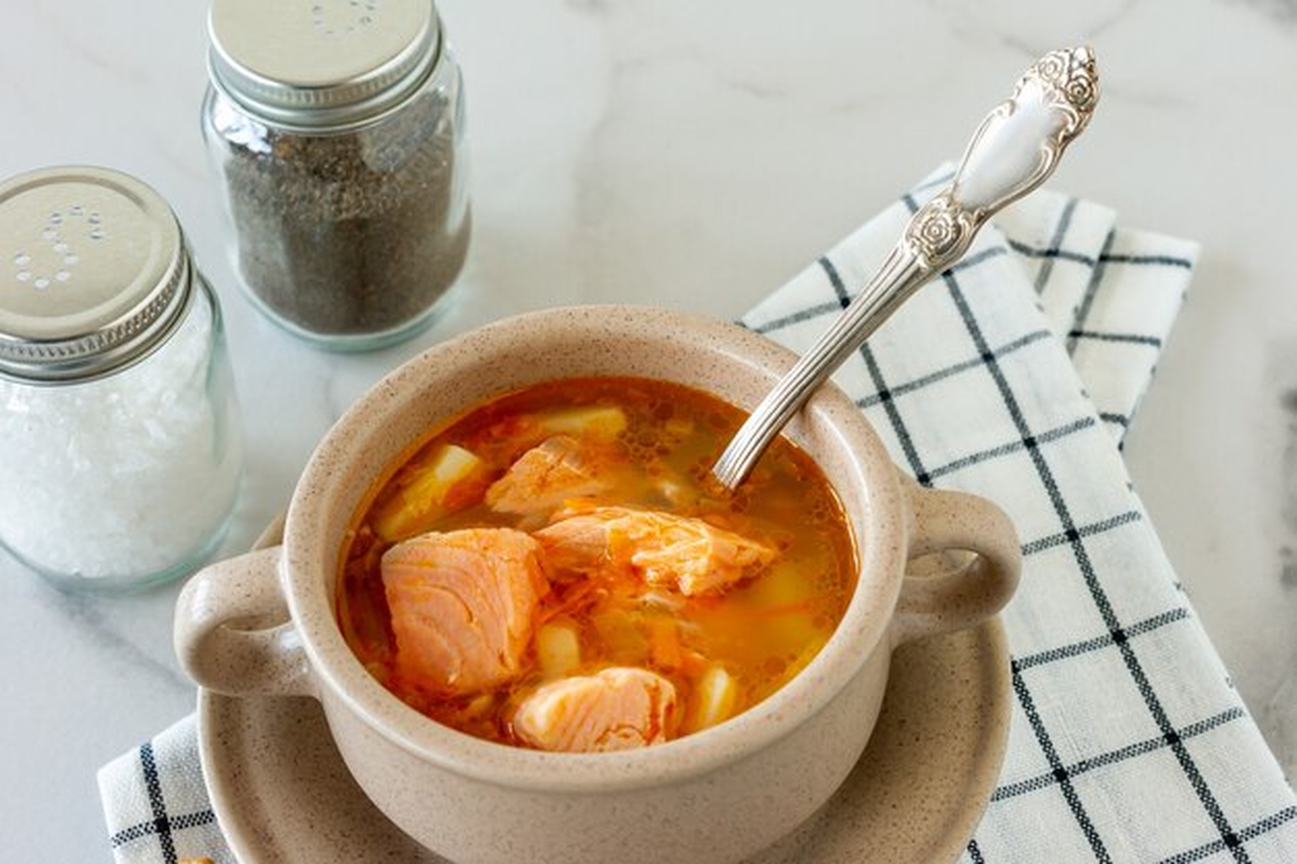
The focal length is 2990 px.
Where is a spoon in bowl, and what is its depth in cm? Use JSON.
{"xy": [939, 231], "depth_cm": 62.3}
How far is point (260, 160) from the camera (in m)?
0.732
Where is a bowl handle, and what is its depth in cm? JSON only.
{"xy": [954, 562], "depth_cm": 66.3}
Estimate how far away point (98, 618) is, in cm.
73.1
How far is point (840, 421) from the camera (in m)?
0.623
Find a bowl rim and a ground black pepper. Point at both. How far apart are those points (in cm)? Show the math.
Bowl rim: at (603, 765), depth: about 57.2 cm
Ground black pepper: at (349, 216), depth: about 73.7 cm
Gap in the image plane: about 13.4 cm
Depth gap = 73.7 - 57.2 = 16.5 cm
Straight-line distance = sqrt(gap in the image plane^2 + depth gap^2) = sqrt(13.4^2 + 16.5^2) = 21.3 cm
